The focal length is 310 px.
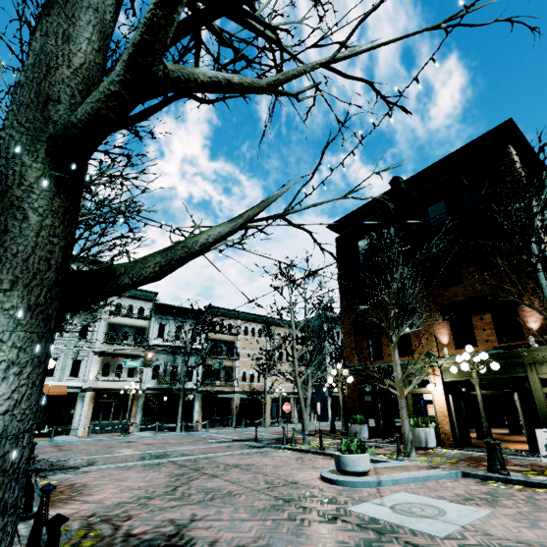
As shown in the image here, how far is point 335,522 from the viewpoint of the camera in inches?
223

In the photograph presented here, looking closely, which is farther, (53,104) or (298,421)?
(298,421)

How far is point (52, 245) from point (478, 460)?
1448 cm

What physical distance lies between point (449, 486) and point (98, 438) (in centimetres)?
2164

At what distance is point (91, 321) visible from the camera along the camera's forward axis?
585cm

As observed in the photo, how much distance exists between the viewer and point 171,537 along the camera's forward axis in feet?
17.1

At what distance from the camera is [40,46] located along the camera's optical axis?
1.36m

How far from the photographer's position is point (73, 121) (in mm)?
1227

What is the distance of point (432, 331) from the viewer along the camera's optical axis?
1497 centimetres

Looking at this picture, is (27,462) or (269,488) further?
(269,488)

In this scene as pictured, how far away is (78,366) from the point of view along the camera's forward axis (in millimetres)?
25594

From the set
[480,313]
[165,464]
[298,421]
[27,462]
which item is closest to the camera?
[27,462]

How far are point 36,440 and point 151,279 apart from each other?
87.3 feet

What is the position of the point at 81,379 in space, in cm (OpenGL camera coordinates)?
(-1507, -844, -2536)

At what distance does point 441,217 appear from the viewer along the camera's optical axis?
16421mm

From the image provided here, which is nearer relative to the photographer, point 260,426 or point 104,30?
point 104,30

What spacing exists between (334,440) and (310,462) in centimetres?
682

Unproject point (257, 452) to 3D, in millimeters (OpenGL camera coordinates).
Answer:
(-683, -8493, -14703)

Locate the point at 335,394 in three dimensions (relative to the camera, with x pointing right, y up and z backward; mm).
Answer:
(7985, -15386, -39046)

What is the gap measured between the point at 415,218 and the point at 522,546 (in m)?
15.6

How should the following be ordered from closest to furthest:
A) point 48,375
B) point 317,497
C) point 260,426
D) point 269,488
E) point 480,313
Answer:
1. point 317,497
2. point 269,488
3. point 480,313
4. point 48,375
5. point 260,426

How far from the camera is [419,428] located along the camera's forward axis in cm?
1358

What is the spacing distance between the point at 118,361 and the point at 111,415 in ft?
14.0
